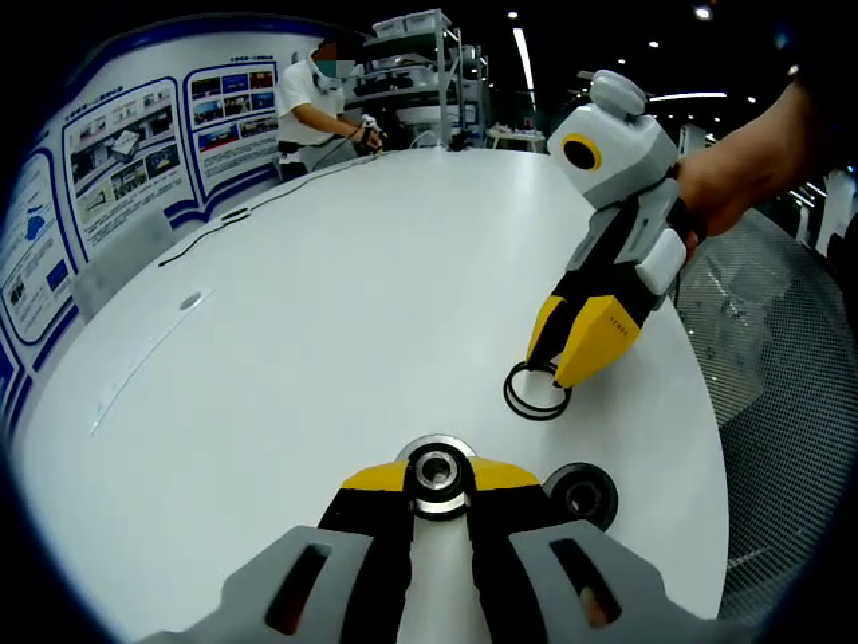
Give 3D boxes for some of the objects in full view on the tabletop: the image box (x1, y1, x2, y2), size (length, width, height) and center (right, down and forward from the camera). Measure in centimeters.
silver metal ring: [414, 451, 458, 491], [1.8, 1.8, 2.2], [0.4, 7.5, 12.4] cm

